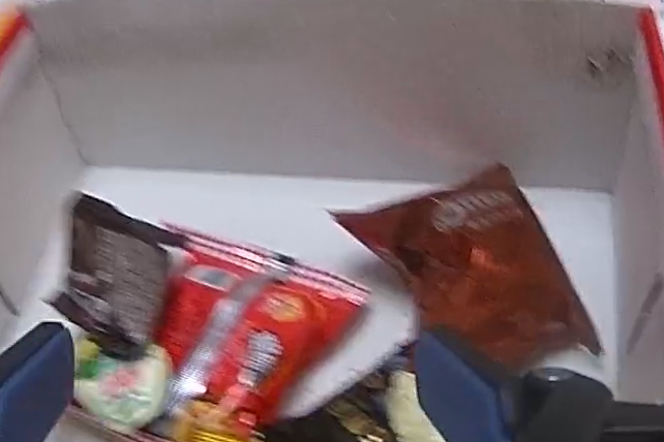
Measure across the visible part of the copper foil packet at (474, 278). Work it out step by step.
Real size ≈ 5.8 cm
Edges: (418, 309), (548, 239)
Size in the image = √((548 − 418)² + (309 − 239)²) = 148 px
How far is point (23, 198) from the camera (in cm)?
35.8
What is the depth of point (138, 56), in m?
0.35
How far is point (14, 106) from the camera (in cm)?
34.6
